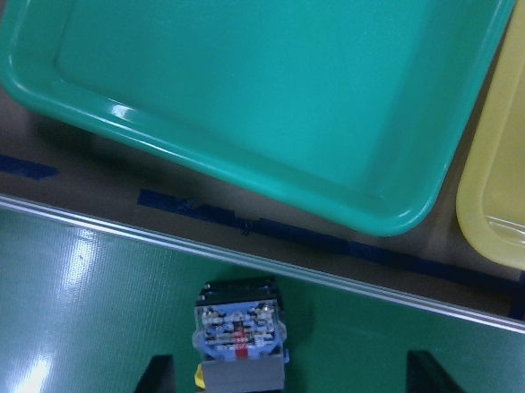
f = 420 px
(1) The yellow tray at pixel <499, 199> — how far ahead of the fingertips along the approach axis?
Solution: 10 centimeters.
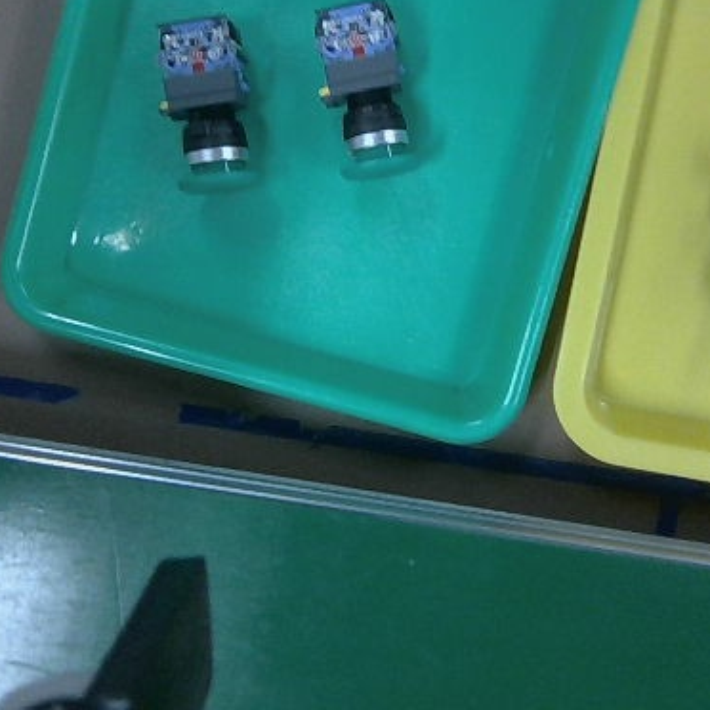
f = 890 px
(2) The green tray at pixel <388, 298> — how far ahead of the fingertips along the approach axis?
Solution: 27 centimeters.
